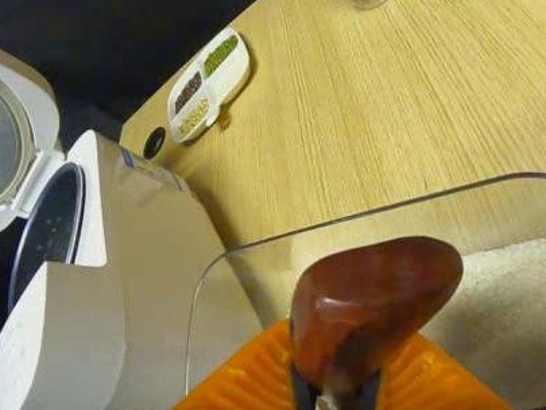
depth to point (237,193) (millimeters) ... 432
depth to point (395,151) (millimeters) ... 300
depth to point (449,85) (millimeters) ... 280
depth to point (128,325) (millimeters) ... 212
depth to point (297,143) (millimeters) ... 389
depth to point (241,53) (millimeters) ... 508
